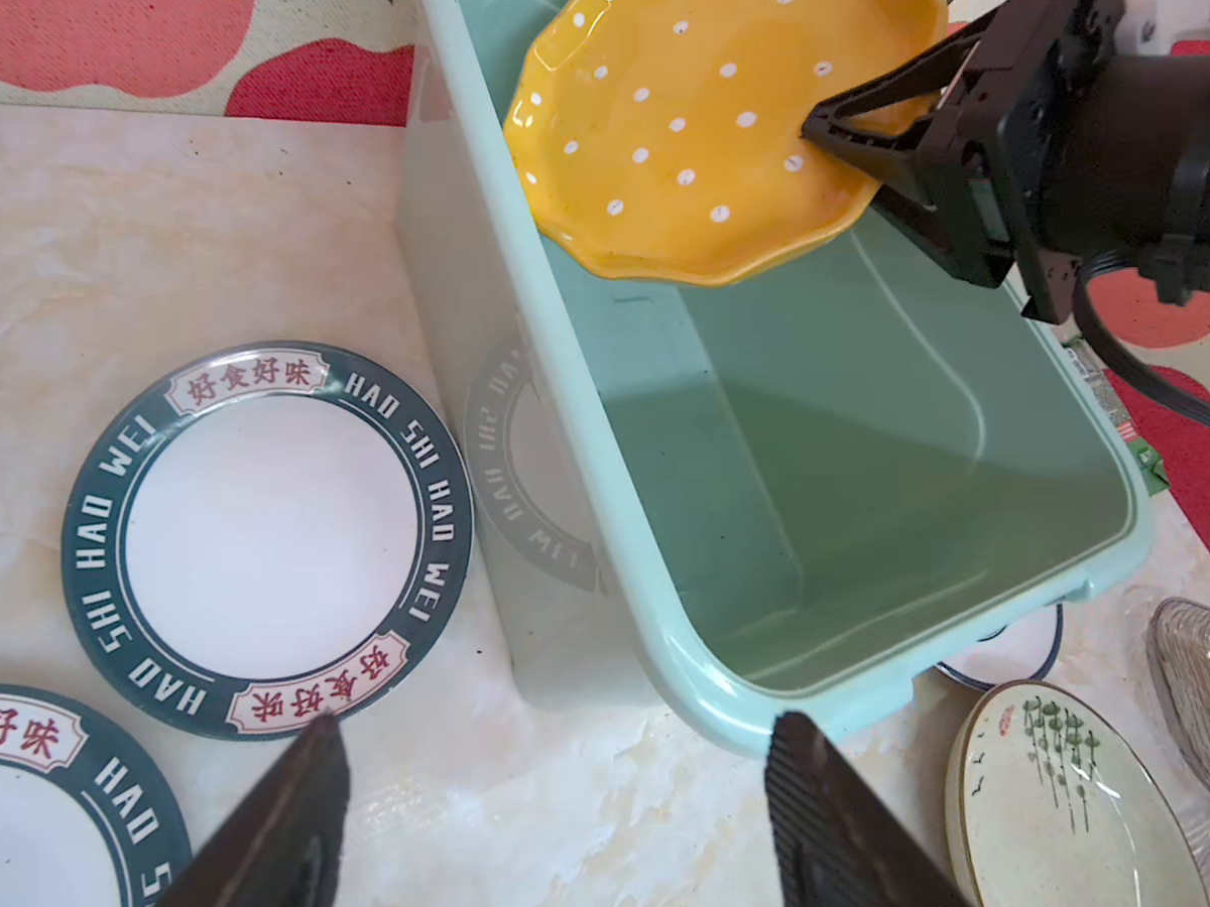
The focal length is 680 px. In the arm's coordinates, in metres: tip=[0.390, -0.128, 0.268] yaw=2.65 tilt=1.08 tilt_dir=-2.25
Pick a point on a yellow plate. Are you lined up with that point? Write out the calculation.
Yellow plate: pixel (767, 6)
Going straight down, the gripper lands at: (362, 809)
Error right in the image ≈ 0.122 m
Error up in the image ≈ 0.296 m
Image right, in the arm's axes = (cos(yaw), sin(yaw)) = (cos(2.65), sin(2.65)) = (-0.882, 0.472)
Image up, in the arm's axes = (-sin(yaw), cos(yaw)) = (-0.472, -0.882)
Move = error right × image right + error up × image up = 0.122 × (-0.882, 0.472) + 0.296 × (-0.472, -0.882) = (-0.247, -0.203) m
Target = tip + move = (0.390, -0.128) + (-0.247, -0.203) = (0.143, -0.331) m
Length of the move = √((-0.247)² + (-0.203)²) = 0.320 m
Lined up (within 0.02 m)? 0.320 ≥ 0.02, so no
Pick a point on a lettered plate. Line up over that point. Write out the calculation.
Lettered plate: pixel (269, 518)
Going straight down, the gripper lands at: (362, 809)
Error right in the image ≈ -0.063 m
Error up in the image ≈ 0.116 m
Image right, in the arm's axes = (cos(yaw), sin(yaw)) = (cos(2.65), sin(2.65)) = (-0.882, 0.472)
Image up, in the arm's axes = (-sin(yaw), cos(yaw)) = (-0.472, -0.882)
Move = error right × image right + error up × image up = -0.063 × (-0.882, 0.472) + 0.116 × (-0.472, -0.882) = (0.001, -0.132) m
Target = tip + move = (0.390, -0.128) + (0.001, -0.132) = (0.391, -0.260) m
Length of the move = √(0.001² + (-0.132)²) = 0.132 m
Lined up before the move (within 0.02 m)? 0.132 ≥ 0.02, so no
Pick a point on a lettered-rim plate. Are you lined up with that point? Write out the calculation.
Lettered-rim plate: pixel (189, 694)
Going straight down, the gripper lands at: (362, 809)
Error right in the image ≈ -0.078 m
Error up in the image ≈ 0.039 m
Image right, in the arm's axes = (cos(yaw), sin(yaw)) = (cos(2.65), sin(2.65)) = (-0.882, 0.472)
Image up, in the arm's axes = (-sin(yaw), cos(yaw)) = (-0.472, -0.882)
Move = error right × image right + error up × image up = -0.078 × (-0.882, 0.472) + 0.039 × (-0.472, -0.882) = (0.050, -0.071) m
Target = tip + move = (0.390, -0.128) + (0.050, -0.071) = (0.440, -0.199) m
Length of the move = √(0.050² + (-0.071)²) = 0.087 m
Lined up (within 0.02 m)? 0.087 ≥ 0.02, so no
